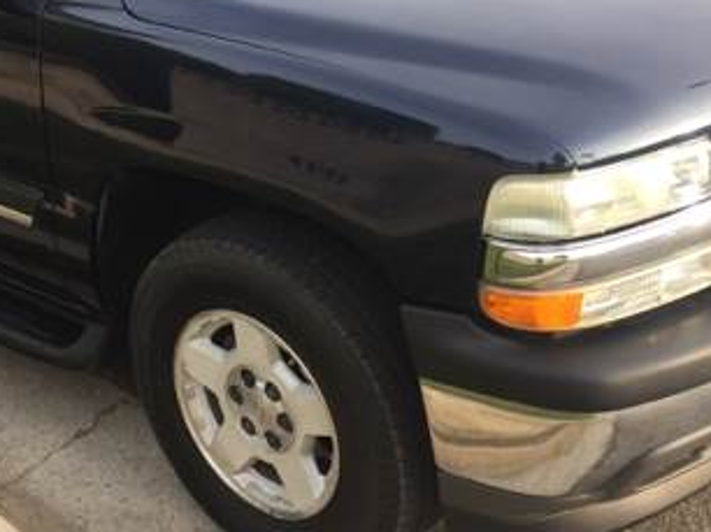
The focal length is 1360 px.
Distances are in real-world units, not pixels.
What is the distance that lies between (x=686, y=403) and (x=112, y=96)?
4.44 feet

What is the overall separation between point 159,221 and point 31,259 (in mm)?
438

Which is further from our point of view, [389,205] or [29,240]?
[29,240]

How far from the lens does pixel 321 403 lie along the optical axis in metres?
2.83

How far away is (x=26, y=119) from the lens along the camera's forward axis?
3193 mm

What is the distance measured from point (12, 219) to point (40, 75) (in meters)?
0.46

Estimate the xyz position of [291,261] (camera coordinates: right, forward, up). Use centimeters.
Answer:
(-13, 275, 1)

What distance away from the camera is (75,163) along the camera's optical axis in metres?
3.13

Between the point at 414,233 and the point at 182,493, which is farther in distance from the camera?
the point at 182,493

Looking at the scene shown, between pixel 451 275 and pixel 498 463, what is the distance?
362 millimetres

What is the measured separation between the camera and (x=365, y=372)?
2.67 m

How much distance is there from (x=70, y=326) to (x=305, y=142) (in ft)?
3.72

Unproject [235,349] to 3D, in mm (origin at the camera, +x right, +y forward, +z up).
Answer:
(-260, 2962, -181)

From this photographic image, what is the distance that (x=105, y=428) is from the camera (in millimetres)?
3817

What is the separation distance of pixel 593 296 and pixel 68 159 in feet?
4.29

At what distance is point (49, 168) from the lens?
320 cm

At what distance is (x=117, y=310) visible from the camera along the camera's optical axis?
3365mm

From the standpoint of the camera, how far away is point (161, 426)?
3232 millimetres

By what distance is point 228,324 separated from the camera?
2968mm

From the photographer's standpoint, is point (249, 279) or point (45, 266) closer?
point (249, 279)

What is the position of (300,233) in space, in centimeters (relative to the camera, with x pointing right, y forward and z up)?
(-11, 281, 7)
